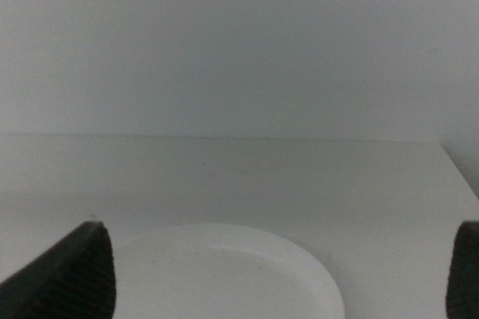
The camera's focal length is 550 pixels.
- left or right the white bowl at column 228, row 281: left
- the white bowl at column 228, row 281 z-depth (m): 0.422
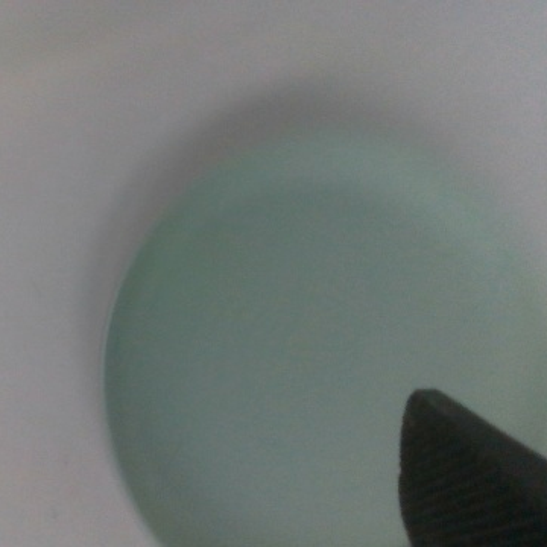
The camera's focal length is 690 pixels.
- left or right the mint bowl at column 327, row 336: right
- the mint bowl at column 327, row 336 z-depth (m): 0.287
